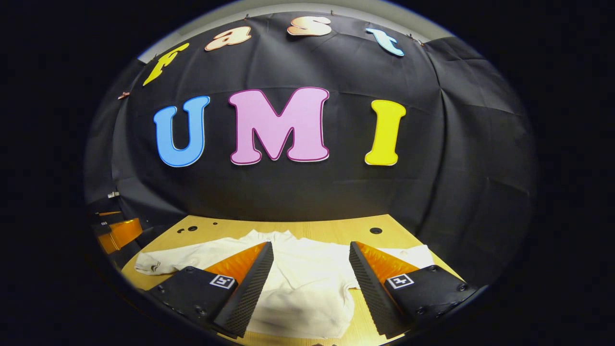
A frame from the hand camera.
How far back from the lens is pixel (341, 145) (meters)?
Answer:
0.564
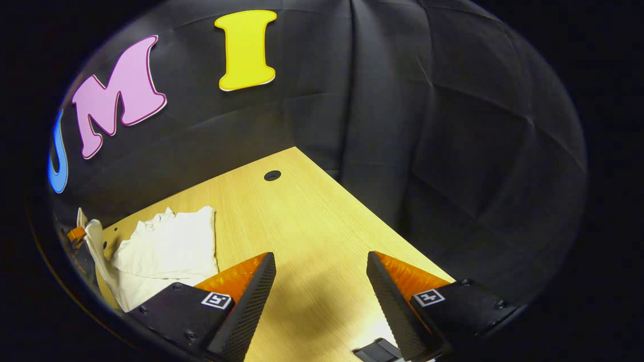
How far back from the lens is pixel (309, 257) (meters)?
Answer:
0.312
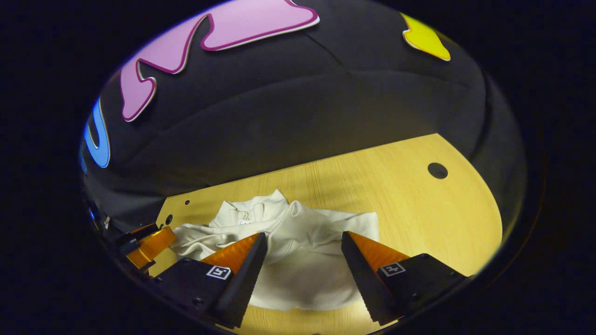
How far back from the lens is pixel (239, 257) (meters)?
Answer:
0.092
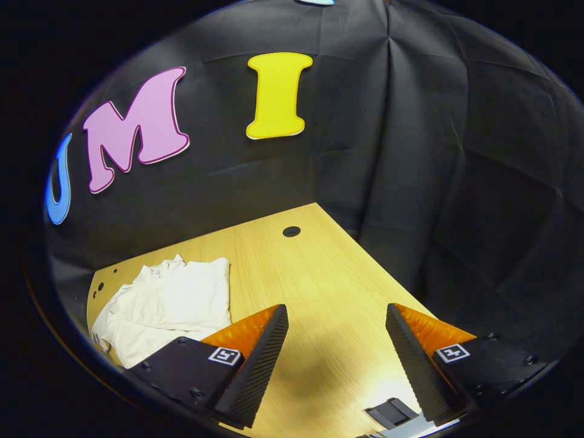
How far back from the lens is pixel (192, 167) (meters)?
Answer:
0.491
